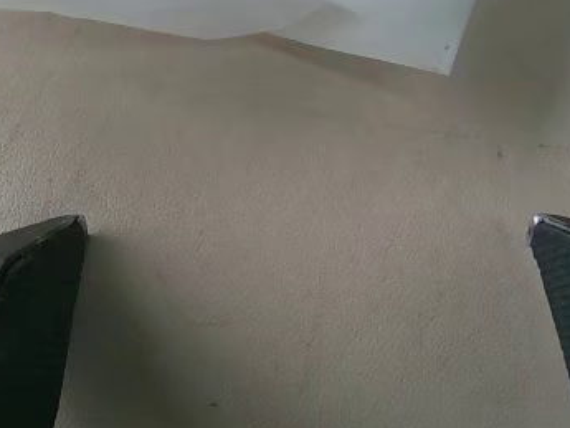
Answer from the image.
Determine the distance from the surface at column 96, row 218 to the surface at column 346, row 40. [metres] 0.051m
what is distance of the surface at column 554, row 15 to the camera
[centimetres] 12.3cm
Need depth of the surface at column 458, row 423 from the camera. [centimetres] 9.9cm
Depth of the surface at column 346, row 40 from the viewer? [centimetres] 11.2cm
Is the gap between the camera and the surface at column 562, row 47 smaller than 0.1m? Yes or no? No
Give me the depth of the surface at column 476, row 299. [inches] 4.2in
